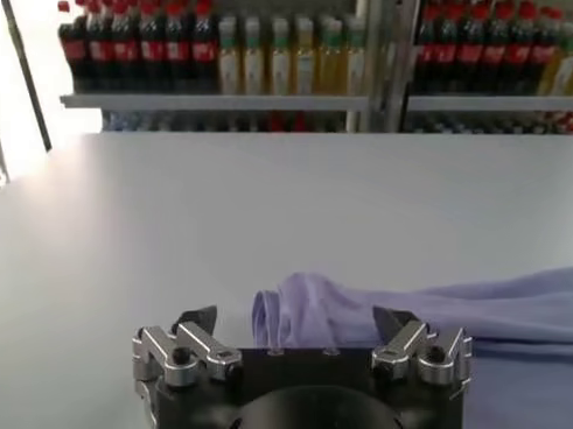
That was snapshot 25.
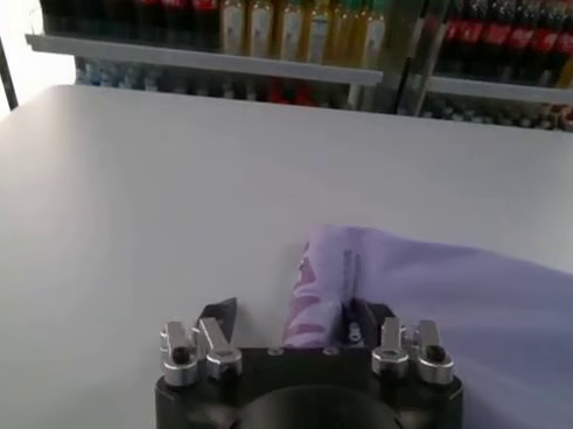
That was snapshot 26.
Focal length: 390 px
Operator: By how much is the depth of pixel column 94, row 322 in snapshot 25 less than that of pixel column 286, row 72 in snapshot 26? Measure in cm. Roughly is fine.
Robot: 71 cm
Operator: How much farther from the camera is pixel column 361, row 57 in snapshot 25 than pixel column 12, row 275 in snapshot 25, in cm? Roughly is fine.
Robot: 77 cm
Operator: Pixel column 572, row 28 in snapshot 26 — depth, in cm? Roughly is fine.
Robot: 104 cm
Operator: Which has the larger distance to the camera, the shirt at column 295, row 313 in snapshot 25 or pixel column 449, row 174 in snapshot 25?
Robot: pixel column 449, row 174 in snapshot 25
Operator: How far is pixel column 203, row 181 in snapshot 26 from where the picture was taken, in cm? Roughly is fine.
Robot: 35 cm
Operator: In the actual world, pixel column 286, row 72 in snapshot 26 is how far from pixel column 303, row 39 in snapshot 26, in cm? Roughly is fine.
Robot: 9 cm
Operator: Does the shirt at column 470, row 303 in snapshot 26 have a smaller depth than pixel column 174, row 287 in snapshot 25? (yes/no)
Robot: yes
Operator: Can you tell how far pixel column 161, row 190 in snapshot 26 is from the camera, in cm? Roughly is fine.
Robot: 33 cm
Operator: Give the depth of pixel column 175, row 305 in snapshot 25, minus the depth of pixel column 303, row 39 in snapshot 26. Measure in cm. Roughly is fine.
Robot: -68 cm
